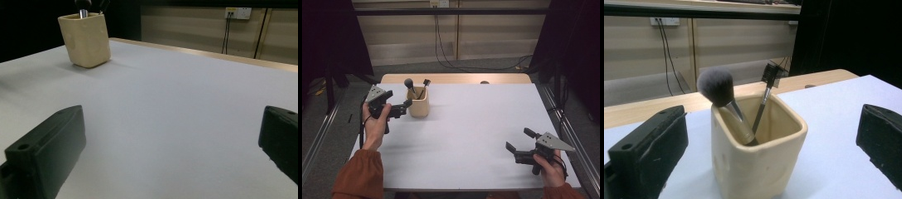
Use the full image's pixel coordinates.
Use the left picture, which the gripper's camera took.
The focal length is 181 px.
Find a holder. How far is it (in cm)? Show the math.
Location: (84, 39)
Edges: (81, 19), (91, 67)
Span in the image = √((91 - 81)² + (67 - 19)²) = 49 px
Real span ≈ 10.2 cm
Depth = focal length × real span / span in the image = 181 × 10.2 / 49 = 37.7 cm
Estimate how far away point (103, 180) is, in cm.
17.5
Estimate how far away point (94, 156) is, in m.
0.201
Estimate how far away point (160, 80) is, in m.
0.349
